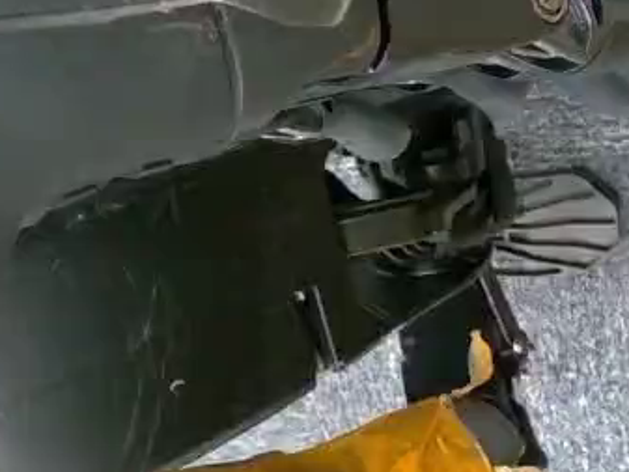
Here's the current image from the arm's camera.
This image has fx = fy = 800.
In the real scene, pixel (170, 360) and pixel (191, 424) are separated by 23 millimetres, point to point.
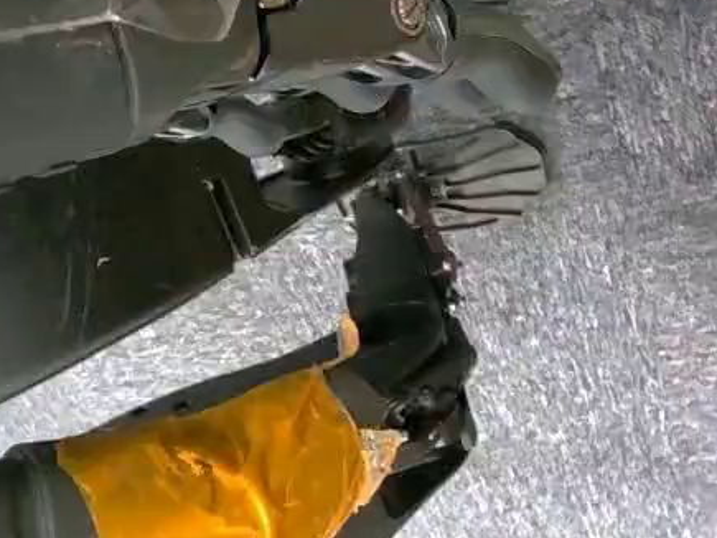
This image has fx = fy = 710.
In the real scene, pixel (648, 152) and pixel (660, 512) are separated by 464 millimetres, point to point.
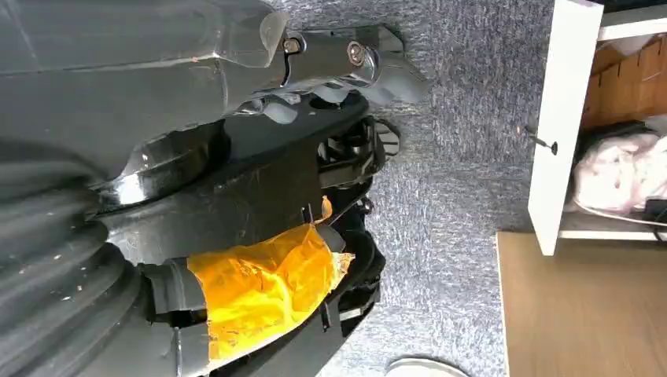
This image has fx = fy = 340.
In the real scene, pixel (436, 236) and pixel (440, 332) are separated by 388 millimetres, point to point.
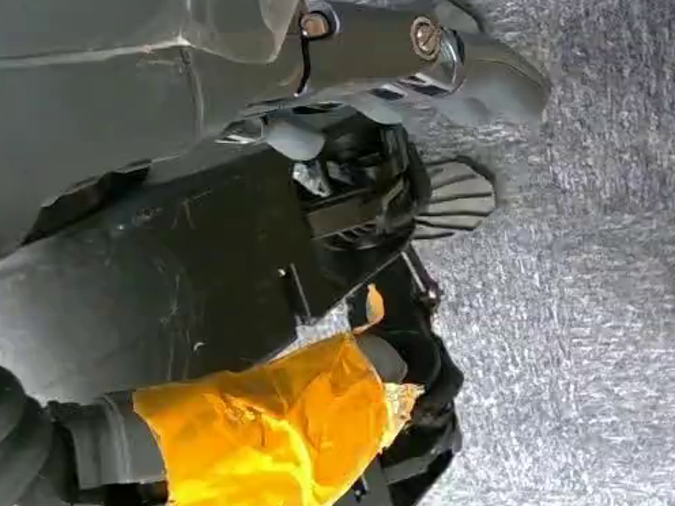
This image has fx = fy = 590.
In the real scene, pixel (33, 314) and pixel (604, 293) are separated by 685 millimetres, point to point.
